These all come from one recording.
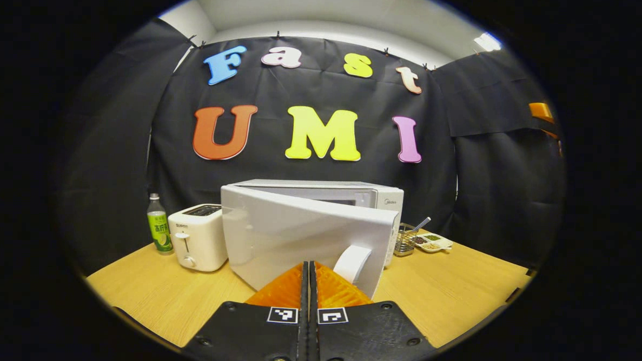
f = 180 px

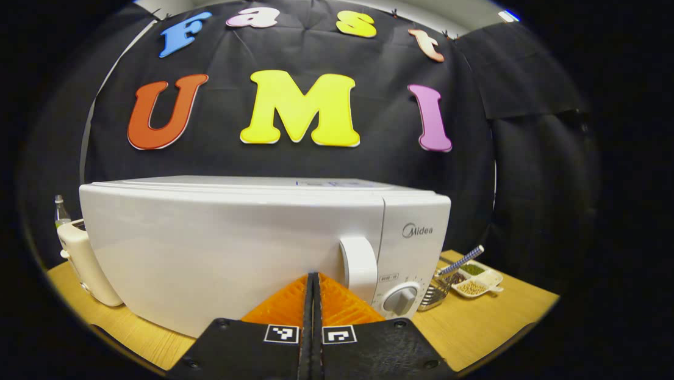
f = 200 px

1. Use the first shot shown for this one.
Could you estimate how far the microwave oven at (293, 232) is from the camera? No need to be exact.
18 cm
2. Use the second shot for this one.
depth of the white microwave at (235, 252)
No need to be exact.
12 cm
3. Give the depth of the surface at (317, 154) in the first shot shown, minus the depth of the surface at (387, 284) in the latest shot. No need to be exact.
61 cm
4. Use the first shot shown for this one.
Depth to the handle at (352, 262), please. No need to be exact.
13 cm
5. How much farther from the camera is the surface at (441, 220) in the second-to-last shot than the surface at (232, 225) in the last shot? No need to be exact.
77 cm
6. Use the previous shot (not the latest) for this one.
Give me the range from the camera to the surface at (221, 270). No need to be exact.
32 cm
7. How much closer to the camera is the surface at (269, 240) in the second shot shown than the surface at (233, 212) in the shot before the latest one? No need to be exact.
14 cm
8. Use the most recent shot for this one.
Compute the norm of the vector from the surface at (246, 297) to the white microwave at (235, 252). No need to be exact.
5 cm
